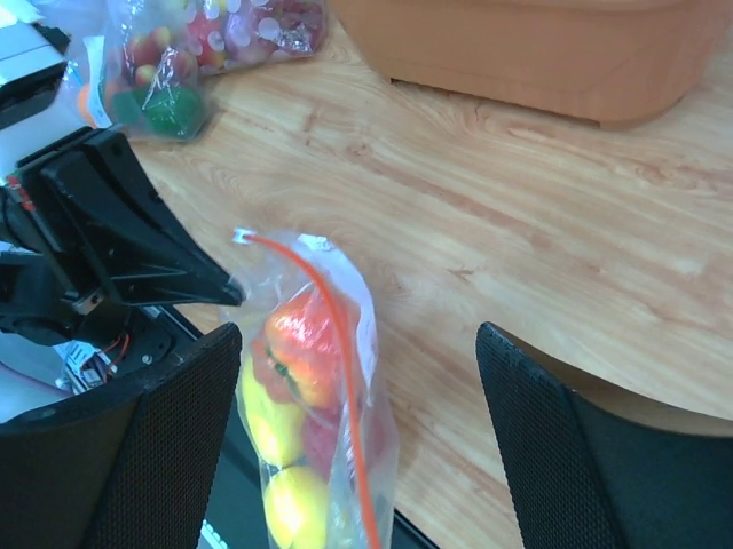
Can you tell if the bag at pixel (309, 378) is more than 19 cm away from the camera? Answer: Yes.
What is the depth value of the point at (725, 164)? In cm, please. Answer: The camera is 35.7 cm from the point at (725, 164).
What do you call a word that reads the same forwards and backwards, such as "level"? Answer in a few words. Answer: A palindrome
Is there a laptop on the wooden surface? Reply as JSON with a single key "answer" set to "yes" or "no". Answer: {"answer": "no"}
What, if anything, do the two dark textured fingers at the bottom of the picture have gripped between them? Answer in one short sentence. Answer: They have nothing gripped between them.
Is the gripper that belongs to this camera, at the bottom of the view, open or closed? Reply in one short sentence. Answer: The gripper is open, with a wide gap between its two fingers.
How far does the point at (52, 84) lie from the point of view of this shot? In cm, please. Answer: It's roughly 21.9 cm from the lens.
